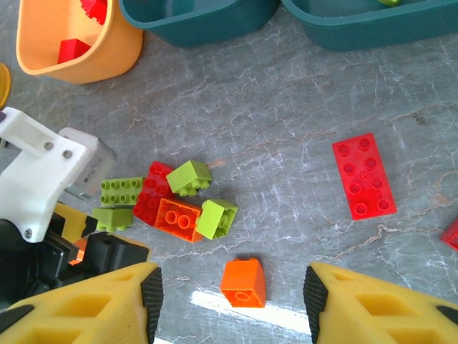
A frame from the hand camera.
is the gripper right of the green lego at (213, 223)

Yes.

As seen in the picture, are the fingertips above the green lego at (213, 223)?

No.

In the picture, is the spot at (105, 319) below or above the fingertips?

Below.

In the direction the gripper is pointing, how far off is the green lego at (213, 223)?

13.5 cm.

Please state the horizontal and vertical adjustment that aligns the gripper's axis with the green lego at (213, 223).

Left by 1.7 cm and down by 8.0 cm.

